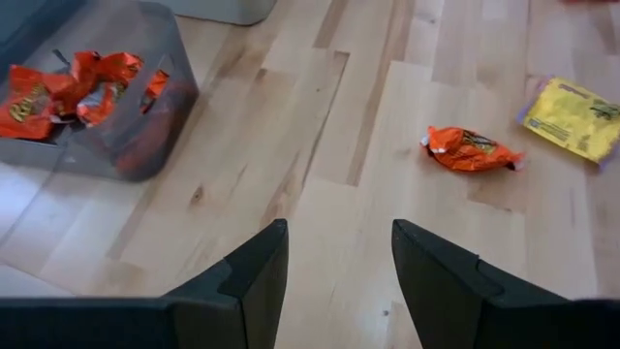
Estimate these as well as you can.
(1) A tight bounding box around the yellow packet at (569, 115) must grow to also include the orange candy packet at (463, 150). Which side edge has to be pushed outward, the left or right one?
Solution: Left.
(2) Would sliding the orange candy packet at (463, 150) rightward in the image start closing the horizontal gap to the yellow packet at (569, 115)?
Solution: Yes.
